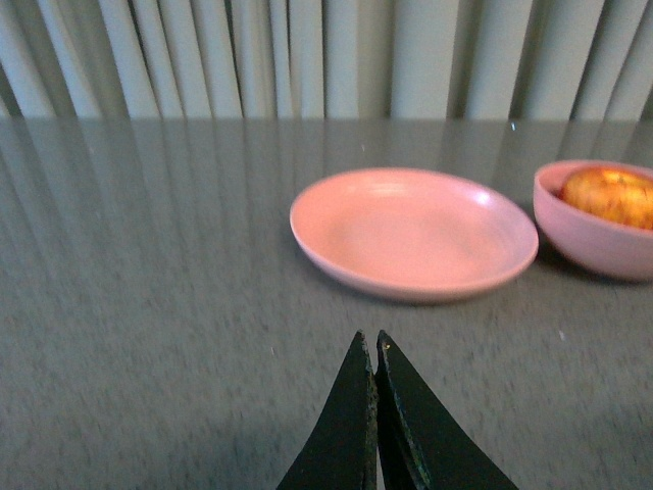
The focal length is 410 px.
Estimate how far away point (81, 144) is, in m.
0.58
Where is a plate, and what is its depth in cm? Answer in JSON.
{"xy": [400, 234], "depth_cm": 35.2}
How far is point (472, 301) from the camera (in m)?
0.28
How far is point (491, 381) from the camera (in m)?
0.22
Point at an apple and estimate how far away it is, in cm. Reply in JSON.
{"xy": [615, 194], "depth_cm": 29.1}
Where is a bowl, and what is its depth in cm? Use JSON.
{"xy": [615, 250], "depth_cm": 26.5}
